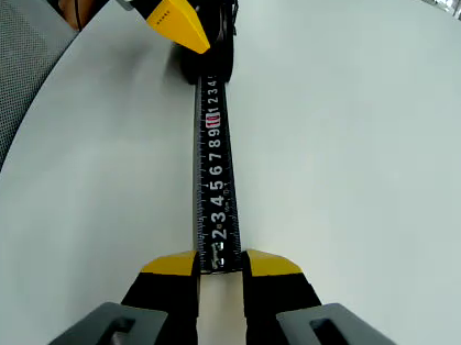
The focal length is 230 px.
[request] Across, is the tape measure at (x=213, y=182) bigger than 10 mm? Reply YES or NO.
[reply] YES.
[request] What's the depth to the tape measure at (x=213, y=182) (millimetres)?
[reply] ~138 mm.
